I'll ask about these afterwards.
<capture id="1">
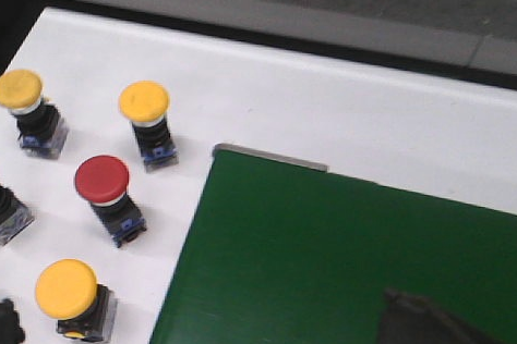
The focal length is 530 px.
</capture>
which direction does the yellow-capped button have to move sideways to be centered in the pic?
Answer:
right
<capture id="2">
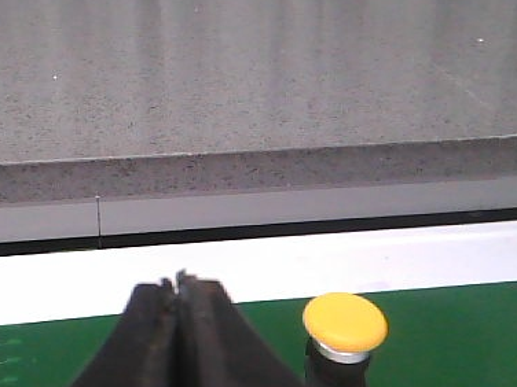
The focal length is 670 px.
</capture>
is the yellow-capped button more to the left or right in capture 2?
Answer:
right
